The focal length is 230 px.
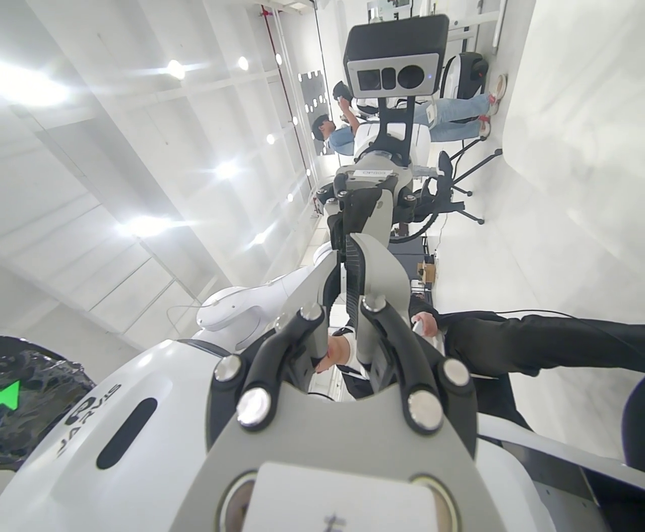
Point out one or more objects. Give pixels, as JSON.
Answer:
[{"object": "small label", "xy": [373, 172]}]

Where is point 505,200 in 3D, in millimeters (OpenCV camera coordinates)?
(1321, -393, 1807)

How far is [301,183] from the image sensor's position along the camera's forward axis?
5741 mm

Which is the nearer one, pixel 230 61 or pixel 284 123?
pixel 230 61

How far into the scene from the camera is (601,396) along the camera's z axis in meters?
0.921

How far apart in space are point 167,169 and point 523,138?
13.256 ft

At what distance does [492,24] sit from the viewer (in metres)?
1.974

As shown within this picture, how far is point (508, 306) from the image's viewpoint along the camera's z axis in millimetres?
1745

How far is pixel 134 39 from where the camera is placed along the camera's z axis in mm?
2883

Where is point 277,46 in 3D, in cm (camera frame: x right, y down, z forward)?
(-139.0, -441.0, 488.1)

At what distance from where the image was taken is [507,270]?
176.8 centimetres

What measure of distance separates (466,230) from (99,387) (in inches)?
119.19

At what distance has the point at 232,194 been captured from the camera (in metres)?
4.054

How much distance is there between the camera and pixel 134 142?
283.3 centimetres

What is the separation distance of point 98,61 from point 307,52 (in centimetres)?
395.8

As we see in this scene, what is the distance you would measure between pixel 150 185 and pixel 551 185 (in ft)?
13.479

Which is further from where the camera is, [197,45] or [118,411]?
[197,45]

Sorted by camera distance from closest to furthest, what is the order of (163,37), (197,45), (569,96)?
(569,96) → (163,37) → (197,45)
